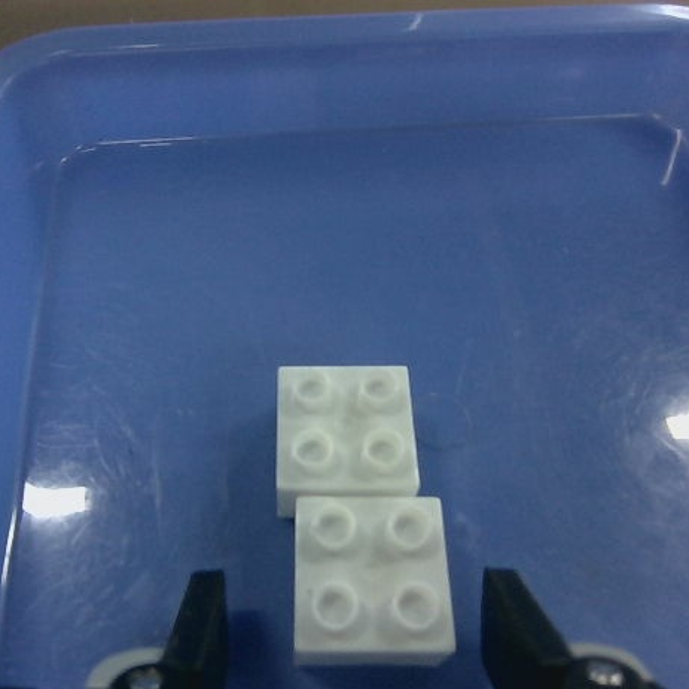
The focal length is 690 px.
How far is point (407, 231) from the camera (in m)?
0.219
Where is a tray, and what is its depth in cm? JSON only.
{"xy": [512, 204], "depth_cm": 22.6}
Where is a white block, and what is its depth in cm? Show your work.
Position in the image: (374, 591)
Endpoints: (375, 497), (375, 662)
Size in the image = 662 - 497 = 165 px
Actual size ≈ 3.3 cm
Distance = focal length * actual size / size in the image = 690 * 3.3 / 165 = 13.8 cm
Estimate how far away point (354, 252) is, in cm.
21.5
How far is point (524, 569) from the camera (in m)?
0.163
